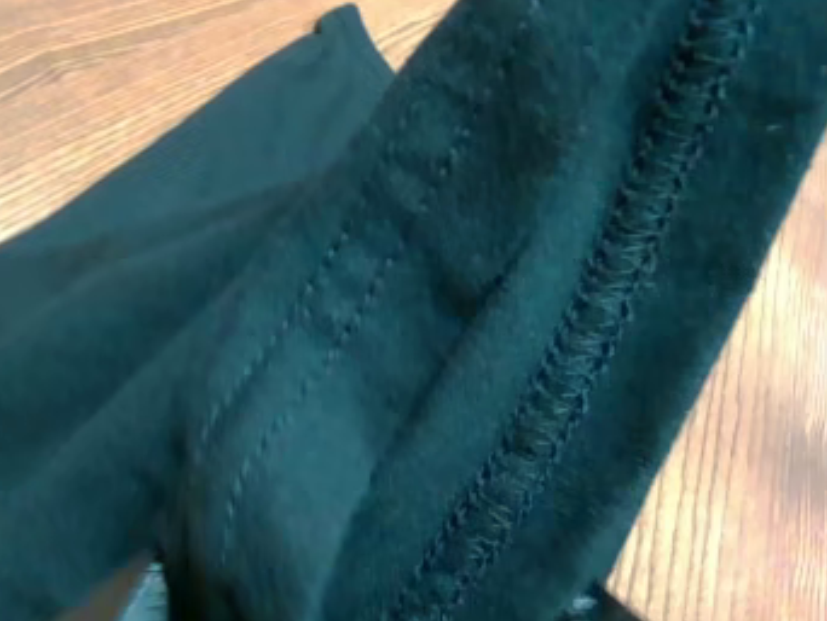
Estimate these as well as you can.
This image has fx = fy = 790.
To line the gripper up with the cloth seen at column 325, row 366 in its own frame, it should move 0.003 m left and 0.027 m up.
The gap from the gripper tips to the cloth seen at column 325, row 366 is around 0.028 m.
